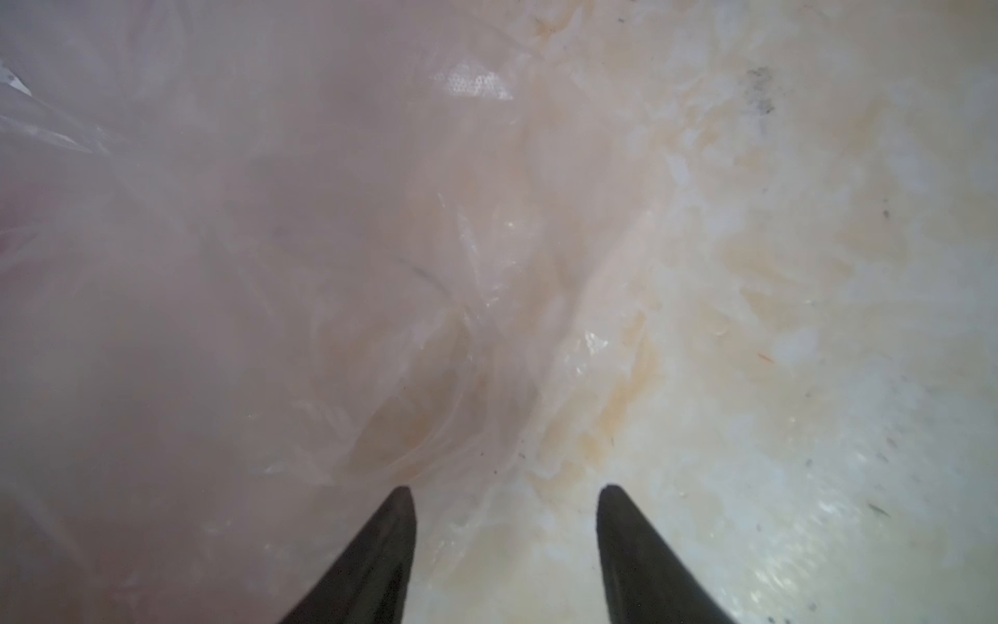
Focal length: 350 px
Q: Lining up with the plastic carrier bag at (317,204) — what's the left/right and up/down move for the gripper?
A: left: 9.5cm / up: 5.2cm
Q: How much farther forward along the gripper's pointing direction is the plastic carrier bag at (317,204) than the fingertips?
A: 11.9cm
